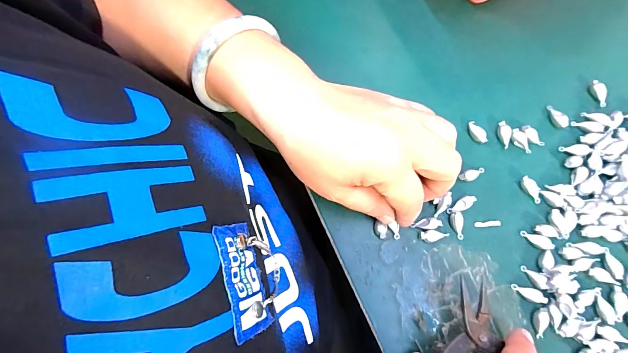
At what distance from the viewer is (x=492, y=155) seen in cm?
26.6

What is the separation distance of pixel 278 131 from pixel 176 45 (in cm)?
8.9

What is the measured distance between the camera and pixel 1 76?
118 millimetres

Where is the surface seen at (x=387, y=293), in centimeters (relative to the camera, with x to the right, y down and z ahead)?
(5.2, 8.3, 24.6)

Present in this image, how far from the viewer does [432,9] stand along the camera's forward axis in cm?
29.9

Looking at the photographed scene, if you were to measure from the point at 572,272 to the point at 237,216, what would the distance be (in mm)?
230

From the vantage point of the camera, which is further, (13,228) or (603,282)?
(603,282)

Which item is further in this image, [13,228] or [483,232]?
[483,232]

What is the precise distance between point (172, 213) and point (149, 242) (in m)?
0.02

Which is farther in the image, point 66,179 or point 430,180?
point 430,180

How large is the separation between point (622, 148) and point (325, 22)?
0.25 meters

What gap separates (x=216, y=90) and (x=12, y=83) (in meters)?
0.11

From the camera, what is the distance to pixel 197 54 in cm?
20.8

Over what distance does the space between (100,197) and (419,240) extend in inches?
8.01

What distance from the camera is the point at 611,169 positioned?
25.5 centimetres

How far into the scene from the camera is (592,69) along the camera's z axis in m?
0.28

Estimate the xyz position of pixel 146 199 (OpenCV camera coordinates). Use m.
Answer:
(-0.068, 0.009, 0.141)

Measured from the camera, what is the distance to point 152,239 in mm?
137

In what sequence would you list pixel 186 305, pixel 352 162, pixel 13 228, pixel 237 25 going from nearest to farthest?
1. pixel 13 228
2. pixel 186 305
3. pixel 352 162
4. pixel 237 25

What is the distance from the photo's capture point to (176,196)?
0.15 m

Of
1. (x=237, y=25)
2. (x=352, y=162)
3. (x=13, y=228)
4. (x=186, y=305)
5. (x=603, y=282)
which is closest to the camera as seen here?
(x=13, y=228)

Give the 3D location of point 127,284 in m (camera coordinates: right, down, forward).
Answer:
(-0.070, 0.040, 0.129)

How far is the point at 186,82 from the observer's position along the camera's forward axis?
22.9 centimetres
